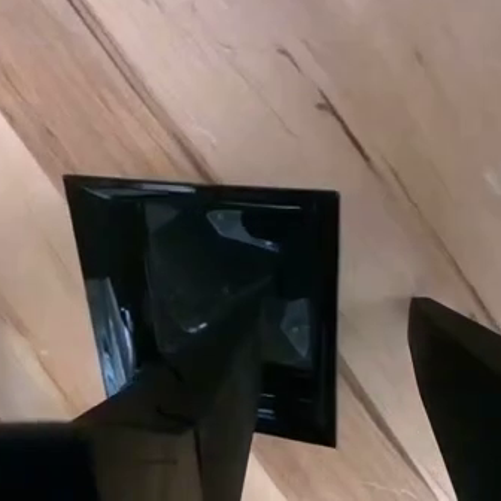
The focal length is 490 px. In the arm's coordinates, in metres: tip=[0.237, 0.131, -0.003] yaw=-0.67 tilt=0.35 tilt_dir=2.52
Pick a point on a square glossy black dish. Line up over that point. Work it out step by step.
Square glossy black dish: pixel (187, 246)
Where the gripper would land: (351, 304)
Offset right in the picture ≈ -0.041 m
Offset up in the picture ≈ 0.011 m
Picture right, in the arm's axes = (cos(yaw), sin(yaw)) = (cos(-0.67), sin(-0.67)) = (0.784, -0.621)
Picture up, in the arm's axes = (-sin(yaw), cos(yaw)) = (0.621, 0.784)
Move = offset right · picture right + offset up · picture up = -0.041 · (0.784, -0.621) + 0.011 · (0.621, 0.784) = (-0.025, 0.034) m
Target = tip + move = (0.237, 0.131) + (-0.025, 0.034) = (0.212, 0.165) m
Length of the move = √((-0.025)² + 0.034²) = 0.042 m
Lined up before moving (within 0.02 m)? 0.042 ≥ 0.02, so no
